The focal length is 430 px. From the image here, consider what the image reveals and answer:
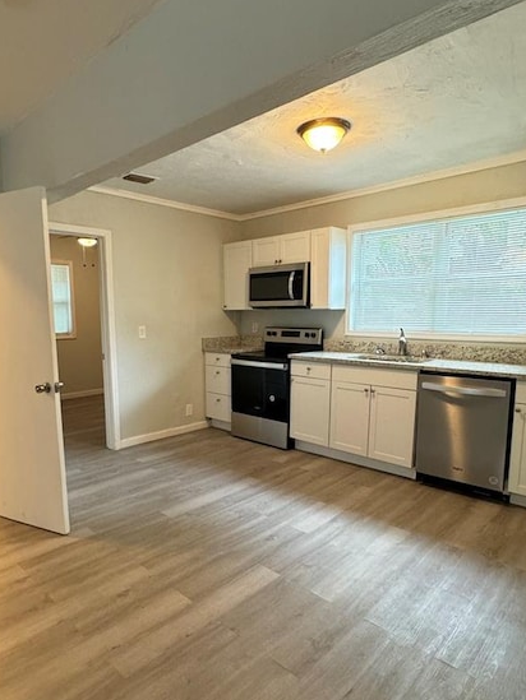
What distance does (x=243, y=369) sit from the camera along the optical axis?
4.70 metres

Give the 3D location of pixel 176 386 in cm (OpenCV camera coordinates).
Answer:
(-101, 44, 487)

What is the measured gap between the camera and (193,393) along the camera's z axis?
506 centimetres

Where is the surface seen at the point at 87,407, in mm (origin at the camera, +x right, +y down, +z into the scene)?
(-2601, 857, 6117)

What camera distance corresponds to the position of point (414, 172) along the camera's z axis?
3964mm

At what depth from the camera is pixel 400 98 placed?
101 inches

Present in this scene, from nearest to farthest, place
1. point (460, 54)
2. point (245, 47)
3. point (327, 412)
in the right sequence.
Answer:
1. point (245, 47)
2. point (460, 54)
3. point (327, 412)

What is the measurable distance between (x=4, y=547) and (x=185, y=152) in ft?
9.67

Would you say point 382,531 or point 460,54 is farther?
point 382,531

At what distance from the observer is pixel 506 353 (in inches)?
145

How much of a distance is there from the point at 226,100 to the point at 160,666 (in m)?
2.14

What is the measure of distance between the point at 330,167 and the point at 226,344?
2.42 m

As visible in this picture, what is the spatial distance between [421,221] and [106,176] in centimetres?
287

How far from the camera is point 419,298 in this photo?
418 centimetres

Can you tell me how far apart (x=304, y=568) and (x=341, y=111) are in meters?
2.65

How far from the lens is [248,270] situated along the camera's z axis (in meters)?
5.00

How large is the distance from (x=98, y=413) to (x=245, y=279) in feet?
9.10

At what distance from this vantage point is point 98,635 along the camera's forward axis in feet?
5.77

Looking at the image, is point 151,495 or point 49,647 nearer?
point 49,647

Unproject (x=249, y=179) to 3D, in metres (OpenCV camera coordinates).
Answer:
(-0.14, -1.52, 3.97)

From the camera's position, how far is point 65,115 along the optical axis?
2.31 meters

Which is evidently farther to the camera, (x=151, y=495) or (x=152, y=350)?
(x=152, y=350)

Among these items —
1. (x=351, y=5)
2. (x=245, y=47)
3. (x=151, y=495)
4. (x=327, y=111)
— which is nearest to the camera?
(x=351, y=5)
